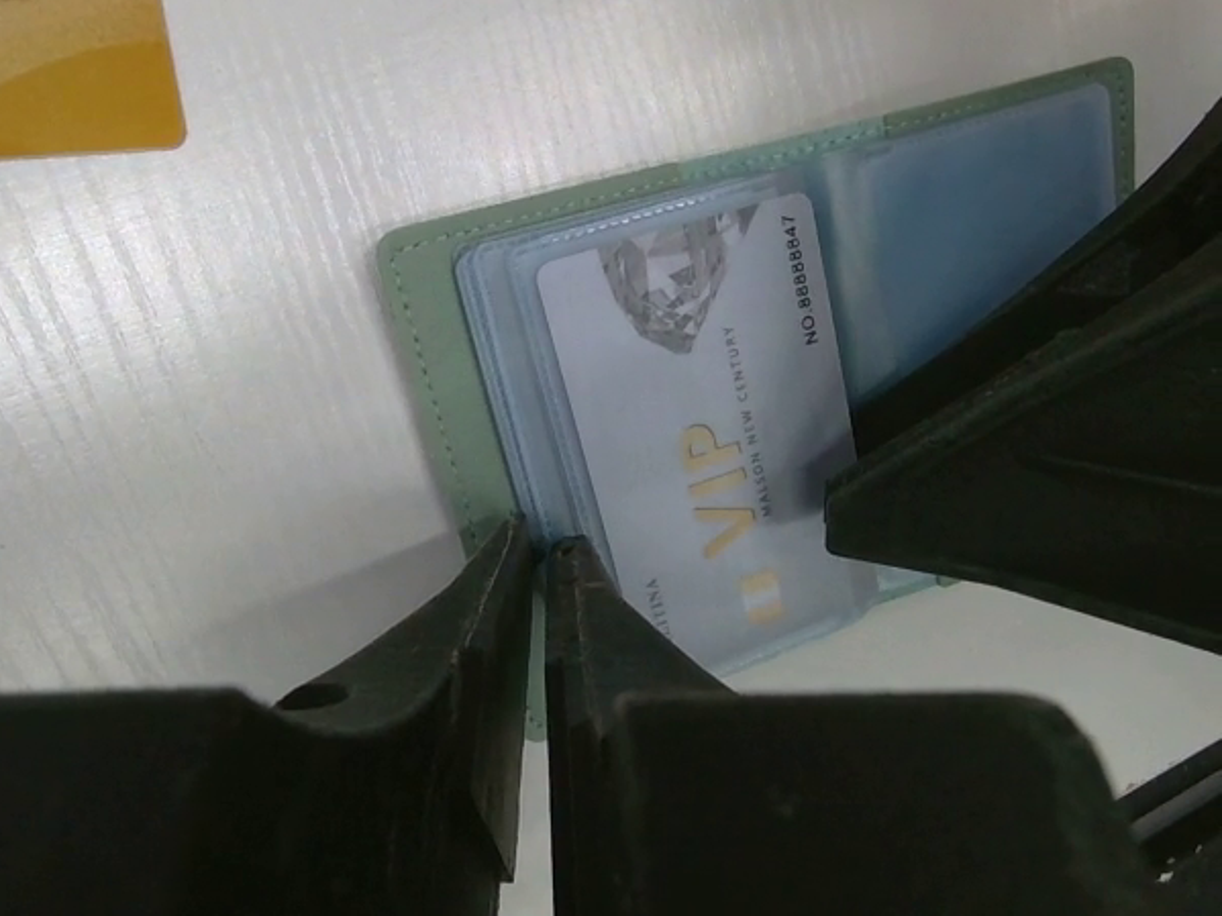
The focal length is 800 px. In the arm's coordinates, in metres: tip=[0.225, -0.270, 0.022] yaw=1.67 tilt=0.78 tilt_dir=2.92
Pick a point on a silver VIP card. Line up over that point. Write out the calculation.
Silver VIP card: at (694, 341)
Going straight down, the gripper lands at: (537, 552)
Offset right in the picture: about 0.029 m
Offset up in the picture: about 0.039 m
Picture right, in the arm's axes = (cos(yaw), sin(yaw)) = (cos(1.67), sin(1.67)) = (-0.099, 0.995)
Picture up, in the arm's axes = (-sin(yaw), cos(yaw)) = (-0.995, -0.099)
Move = offset right * picture right + offset up * picture up = 0.029 * (-0.099, 0.995) + 0.039 * (-0.995, -0.099) = (-0.042, 0.025) m
New position = tip + move = (0.225, -0.270) + (-0.042, 0.025) = (0.183, -0.245) m
Distance to move = sqrt((-0.042)^2 + 0.025^2) = 0.049 m
Lined up before the move (within 0.02 m)? 0.049 >= 0.02, so no
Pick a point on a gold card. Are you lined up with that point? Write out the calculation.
Gold card: at (41, 47)
Going straight down, the gripper lands at: (537, 552)
Offset right in the picture: about -0.076 m
Offset up in the picture: about 0.084 m
Picture right, in the arm's axes = (cos(yaw), sin(yaw)) = (cos(1.67), sin(1.67)) = (-0.099, 0.995)
Picture up, in the arm's axes = (-sin(yaw), cos(yaw)) = (-0.995, -0.099)
Move = offset right * picture right + offset up * picture up = -0.076 * (-0.099, 0.995) + 0.084 * (-0.995, -0.099) = (-0.076, -0.084) m
New position = tip + move = (0.225, -0.270) + (-0.076, -0.084) = (0.149, -0.354) m
Distance to move = sqrt((-0.076)^2 + (-0.084)^2) = 0.113 m
Lined up (within 0.02 m)? 0.113 >= 0.02, so no
